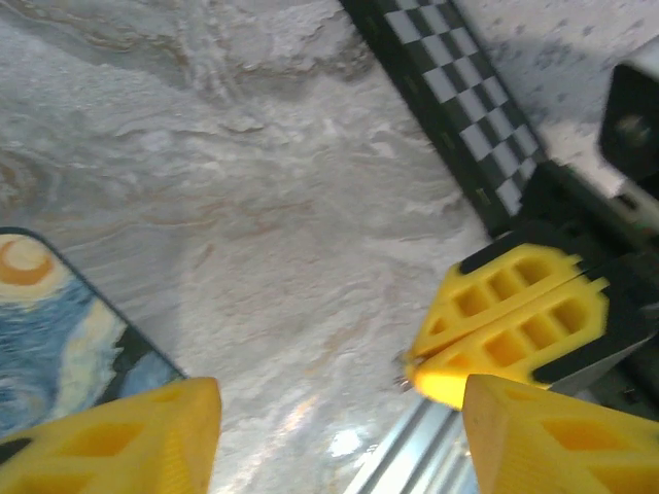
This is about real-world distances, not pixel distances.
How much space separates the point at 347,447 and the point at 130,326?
0.644ft

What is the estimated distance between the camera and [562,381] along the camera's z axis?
0.12 meters

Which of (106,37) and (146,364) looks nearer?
(146,364)

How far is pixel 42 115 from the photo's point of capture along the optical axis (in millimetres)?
255

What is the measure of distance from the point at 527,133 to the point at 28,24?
0.56 meters

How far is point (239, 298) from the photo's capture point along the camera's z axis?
0.957 ft

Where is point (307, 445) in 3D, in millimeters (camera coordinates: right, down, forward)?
(-19, 140, 285)

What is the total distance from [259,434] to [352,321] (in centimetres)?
11.6

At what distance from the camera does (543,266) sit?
0.459 ft

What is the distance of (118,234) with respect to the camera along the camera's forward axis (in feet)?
0.85

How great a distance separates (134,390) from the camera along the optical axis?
0.17 meters

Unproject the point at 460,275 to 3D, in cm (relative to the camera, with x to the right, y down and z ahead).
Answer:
(4.6, 1.0, 14.7)

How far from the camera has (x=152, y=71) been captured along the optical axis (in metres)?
0.31

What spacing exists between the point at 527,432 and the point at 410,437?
0.999 ft

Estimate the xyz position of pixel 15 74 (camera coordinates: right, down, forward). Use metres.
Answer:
(-0.202, -0.110, 0.254)

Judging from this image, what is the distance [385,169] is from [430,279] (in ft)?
0.41

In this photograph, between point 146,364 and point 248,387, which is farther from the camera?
point 248,387

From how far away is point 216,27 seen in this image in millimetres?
360

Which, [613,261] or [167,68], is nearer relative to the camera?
[613,261]

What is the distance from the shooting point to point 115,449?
0.236ft

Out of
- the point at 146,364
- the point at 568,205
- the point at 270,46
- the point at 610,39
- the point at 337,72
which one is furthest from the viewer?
the point at 610,39

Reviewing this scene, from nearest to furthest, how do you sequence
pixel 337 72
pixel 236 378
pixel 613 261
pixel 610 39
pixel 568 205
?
pixel 613 261 → pixel 568 205 → pixel 236 378 → pixel 337 72 → pixel 610 39

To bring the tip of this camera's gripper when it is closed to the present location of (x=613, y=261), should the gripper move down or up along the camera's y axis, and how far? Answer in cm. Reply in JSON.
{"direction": "up", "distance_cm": 3.0}

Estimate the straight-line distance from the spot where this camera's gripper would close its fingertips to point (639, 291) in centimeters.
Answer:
10.2

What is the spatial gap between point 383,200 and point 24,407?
0.33m

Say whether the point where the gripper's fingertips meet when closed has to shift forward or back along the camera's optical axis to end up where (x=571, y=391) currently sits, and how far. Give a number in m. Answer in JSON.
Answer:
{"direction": "forward", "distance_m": 0.039}

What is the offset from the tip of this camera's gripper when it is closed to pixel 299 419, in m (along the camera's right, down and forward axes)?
(-0.027, 0.088, 0.195)
